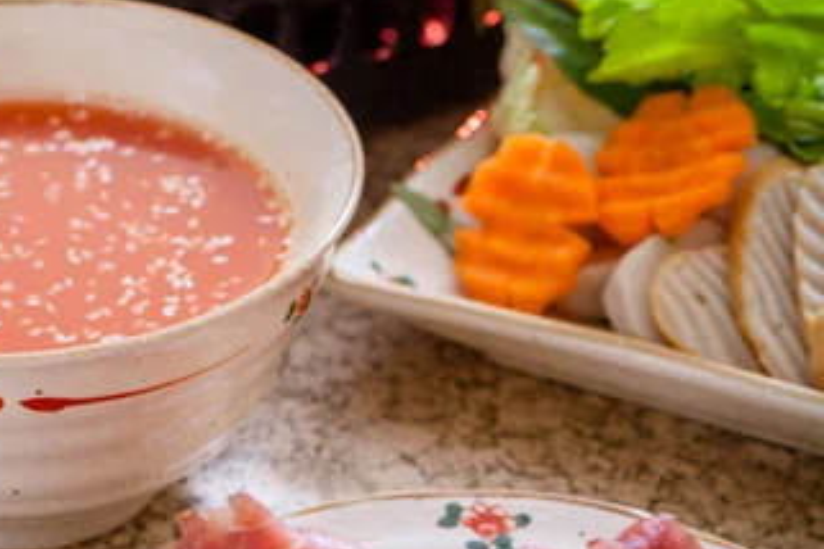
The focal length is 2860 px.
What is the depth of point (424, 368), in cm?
72.6
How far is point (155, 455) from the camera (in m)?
0.631
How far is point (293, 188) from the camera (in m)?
0.675
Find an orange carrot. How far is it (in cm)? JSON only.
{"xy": [671, 162], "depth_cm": 70.2}
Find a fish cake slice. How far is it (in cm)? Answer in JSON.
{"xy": [768, 270], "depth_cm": 68.5}
